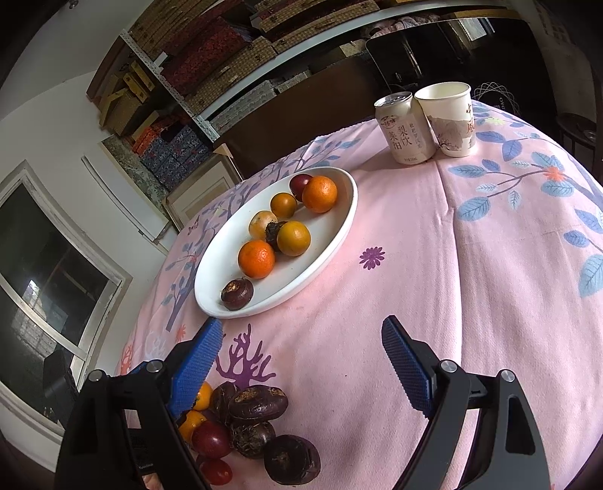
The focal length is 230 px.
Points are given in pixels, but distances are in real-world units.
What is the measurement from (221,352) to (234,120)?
1.197m

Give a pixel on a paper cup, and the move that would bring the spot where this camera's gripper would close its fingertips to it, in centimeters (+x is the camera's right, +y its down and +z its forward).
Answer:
[450,117], offset (16.2, -19.1, 5.4)

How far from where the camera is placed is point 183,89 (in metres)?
0.806

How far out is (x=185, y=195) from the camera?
4.226ft

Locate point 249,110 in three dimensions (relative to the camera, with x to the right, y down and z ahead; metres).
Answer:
(-0.279, -0.758, 1.008)

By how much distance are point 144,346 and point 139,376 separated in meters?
0.407

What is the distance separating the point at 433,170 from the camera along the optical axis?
0.236 metres

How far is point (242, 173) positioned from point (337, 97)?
0.640 metres

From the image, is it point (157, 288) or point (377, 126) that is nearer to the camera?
point (377, 126)

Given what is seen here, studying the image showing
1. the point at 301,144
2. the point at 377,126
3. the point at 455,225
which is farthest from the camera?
the point at 301,144

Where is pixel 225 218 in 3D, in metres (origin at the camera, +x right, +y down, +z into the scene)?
(-0.180, -0.088, 0.511)

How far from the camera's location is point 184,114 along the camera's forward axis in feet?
3.733

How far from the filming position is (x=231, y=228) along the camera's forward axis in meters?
0.387

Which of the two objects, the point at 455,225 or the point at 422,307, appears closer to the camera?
the point at 422,307

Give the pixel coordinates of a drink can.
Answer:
[405,130]

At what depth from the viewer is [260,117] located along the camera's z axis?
0.987m

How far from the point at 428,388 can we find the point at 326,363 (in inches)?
4.68

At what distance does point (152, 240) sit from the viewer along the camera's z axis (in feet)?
4.297

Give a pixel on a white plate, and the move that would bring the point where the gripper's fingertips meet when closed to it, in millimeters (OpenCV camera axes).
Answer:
(339,234), offset (31, -57, 76)

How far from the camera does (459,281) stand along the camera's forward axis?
0.147 metres
